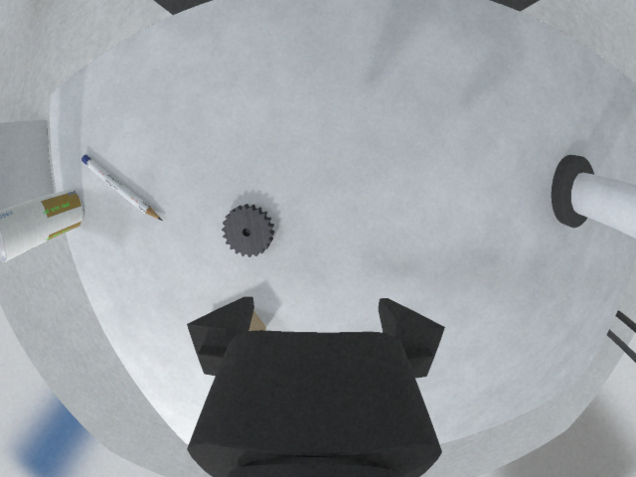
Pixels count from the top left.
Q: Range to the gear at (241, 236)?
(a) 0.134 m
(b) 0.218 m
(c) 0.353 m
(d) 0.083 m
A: (b) 0.218 m
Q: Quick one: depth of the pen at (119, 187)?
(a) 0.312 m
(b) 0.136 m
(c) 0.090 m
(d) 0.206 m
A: (d) 0.206 m
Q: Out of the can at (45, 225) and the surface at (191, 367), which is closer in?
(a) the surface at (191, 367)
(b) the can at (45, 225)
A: (b) the can at (45, 225)
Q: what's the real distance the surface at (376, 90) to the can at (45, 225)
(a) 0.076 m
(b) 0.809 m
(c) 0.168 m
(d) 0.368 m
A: (d) 0.368 m
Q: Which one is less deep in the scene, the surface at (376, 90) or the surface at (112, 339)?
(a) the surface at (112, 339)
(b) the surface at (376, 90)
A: (b) the surface at (376, 90)
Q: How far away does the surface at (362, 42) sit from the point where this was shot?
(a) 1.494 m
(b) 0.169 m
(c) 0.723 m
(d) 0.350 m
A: (b) 0.169 m
